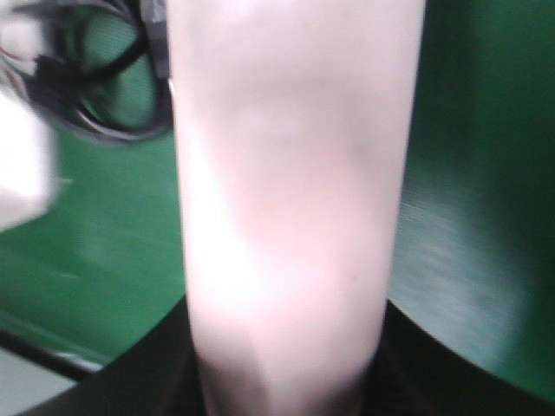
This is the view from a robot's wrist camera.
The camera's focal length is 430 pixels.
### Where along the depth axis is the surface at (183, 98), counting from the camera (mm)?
83mm

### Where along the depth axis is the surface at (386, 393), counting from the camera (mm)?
74mm

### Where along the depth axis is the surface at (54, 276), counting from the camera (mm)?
187mm

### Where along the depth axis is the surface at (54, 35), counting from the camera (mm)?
137mm

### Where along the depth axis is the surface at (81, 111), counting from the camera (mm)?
147mm

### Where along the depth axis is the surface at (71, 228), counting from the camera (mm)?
176mm

